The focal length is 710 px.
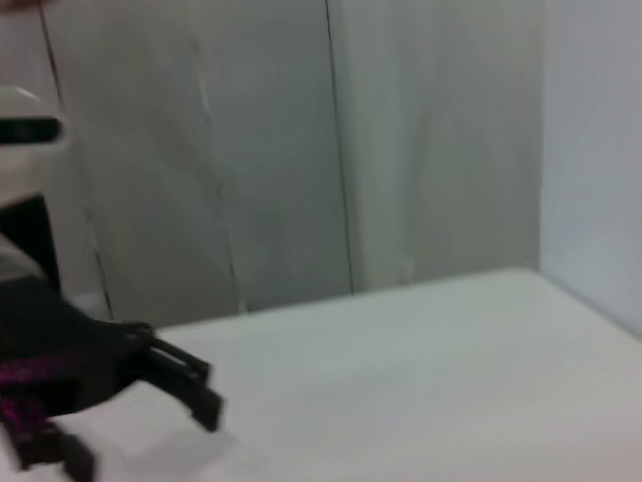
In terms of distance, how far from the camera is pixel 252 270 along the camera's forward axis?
2093 millimetres

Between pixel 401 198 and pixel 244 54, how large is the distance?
2.021ft

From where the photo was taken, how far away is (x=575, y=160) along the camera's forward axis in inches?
28.54

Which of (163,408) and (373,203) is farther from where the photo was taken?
(373,203)

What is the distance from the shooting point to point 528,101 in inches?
41.13

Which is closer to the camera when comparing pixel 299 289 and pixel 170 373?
pixel 170 373

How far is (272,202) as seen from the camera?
80.27 inches

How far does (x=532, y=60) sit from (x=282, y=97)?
1.027 meters

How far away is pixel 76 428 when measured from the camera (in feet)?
1.979

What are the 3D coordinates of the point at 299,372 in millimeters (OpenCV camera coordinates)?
(-20, 123, 666)

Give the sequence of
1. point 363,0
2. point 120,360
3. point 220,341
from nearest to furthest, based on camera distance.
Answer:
point 120,360 < point 220,341 < point 363,0

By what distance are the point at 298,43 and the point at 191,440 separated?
1.500m

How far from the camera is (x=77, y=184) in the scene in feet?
6.330

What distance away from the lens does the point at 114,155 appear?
192.5 centimetres

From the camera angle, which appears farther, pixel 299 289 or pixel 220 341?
pixel 299 289

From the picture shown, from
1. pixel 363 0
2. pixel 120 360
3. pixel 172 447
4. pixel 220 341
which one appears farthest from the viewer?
pixel 363 0

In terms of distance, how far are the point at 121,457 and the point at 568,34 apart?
565 mm

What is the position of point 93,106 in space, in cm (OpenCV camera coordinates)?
(-59.0, -35.0, 188.2)

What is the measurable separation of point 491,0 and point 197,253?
47.66 inches

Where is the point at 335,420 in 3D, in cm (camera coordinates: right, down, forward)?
(1.2, 14.9, 58.7)

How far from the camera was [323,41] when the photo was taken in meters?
1.915

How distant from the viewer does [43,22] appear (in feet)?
5.916

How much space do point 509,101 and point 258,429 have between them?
28.38 inches
